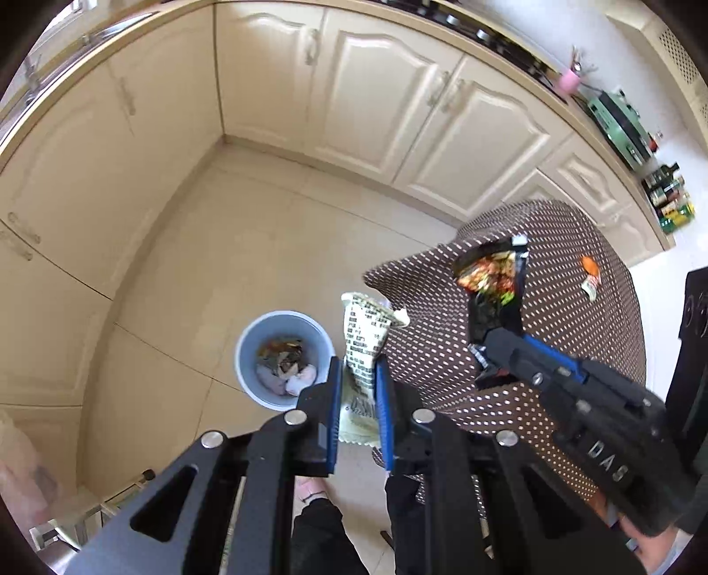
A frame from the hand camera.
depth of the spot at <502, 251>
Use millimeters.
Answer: The depth is 139 mm.
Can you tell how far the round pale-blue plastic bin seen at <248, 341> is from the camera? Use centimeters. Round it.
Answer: Roughly 66 cm.
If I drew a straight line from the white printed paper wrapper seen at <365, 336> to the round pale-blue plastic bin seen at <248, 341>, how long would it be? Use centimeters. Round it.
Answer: About 62 cm apart.
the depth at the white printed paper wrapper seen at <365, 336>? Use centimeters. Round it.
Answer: The camera is 12 cm from the white printed paper wrapper seen at <365, 336>.
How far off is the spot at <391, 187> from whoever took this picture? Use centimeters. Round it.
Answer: Close to 110 cm.
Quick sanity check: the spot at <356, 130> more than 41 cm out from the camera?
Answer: Yes
